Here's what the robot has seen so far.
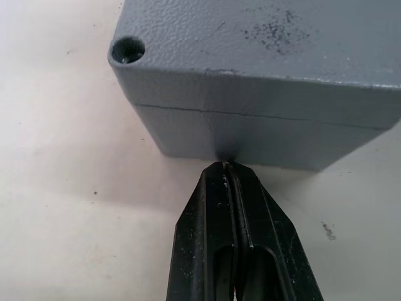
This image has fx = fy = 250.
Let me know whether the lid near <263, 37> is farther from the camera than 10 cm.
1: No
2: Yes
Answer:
1: No
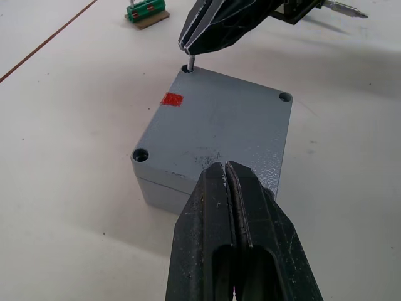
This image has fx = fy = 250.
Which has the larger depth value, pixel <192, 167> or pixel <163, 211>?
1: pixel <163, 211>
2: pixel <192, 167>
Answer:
1: pixel <163, 211>
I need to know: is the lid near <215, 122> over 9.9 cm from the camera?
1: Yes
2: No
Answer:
1: Yes
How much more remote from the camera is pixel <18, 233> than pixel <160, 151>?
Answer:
2.5 cm.
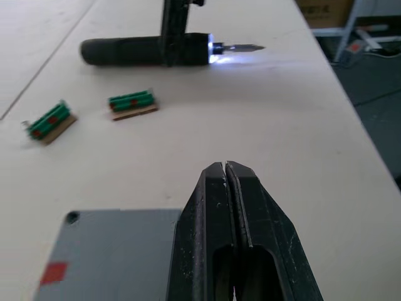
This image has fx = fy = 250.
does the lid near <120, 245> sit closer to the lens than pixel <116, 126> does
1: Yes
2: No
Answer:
1: Yes
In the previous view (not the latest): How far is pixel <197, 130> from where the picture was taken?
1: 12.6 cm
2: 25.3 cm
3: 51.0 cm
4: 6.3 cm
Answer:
1: 12.6 cm
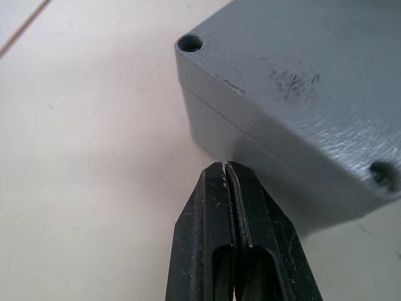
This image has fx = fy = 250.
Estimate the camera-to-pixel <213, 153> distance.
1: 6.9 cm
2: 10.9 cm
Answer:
2: 10.9 cm
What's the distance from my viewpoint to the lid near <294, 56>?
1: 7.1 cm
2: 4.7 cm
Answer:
1: 7.1 cm
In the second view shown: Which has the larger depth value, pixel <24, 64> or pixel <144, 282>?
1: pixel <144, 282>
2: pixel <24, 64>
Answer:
2: pixel <24, 64>
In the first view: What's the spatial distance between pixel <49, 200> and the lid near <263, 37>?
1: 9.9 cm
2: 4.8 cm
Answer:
1: 9.9 cm
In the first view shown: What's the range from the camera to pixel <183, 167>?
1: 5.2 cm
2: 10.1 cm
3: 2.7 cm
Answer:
2: 10.1 cm
